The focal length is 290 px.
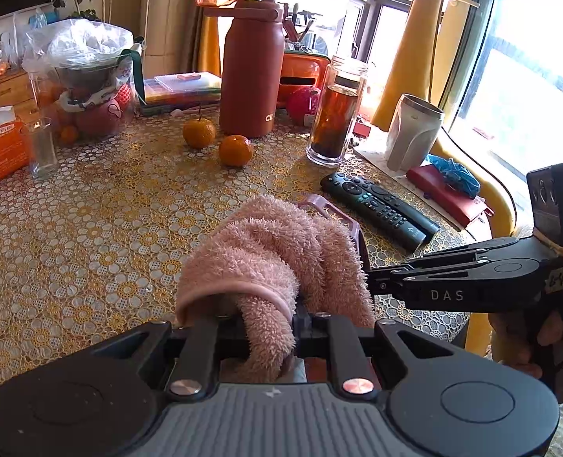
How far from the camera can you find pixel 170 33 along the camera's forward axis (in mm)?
1336

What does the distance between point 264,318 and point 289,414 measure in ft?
0.167

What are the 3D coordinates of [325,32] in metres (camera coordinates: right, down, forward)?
(0.359, -1.541, 1.931)

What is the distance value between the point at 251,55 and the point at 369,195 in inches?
11.47

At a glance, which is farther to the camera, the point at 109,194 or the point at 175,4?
the point at 175,4

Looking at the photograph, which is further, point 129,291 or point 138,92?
point 138,92

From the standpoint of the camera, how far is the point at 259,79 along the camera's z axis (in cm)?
44.8

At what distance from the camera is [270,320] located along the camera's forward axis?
101 millimetres

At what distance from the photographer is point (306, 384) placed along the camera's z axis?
61mm

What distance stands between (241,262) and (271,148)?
40.6 cm

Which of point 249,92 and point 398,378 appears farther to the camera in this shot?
point 249,92

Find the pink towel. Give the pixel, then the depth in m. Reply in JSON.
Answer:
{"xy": [275, 259], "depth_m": 0.127}

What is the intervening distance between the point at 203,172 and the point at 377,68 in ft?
9.377

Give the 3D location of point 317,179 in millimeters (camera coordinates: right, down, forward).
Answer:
(56, -76, 449)

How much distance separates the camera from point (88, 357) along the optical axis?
2.37 inches

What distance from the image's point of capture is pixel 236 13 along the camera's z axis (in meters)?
0.353

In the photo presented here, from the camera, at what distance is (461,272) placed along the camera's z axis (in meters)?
0.152

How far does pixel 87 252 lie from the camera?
0.262m
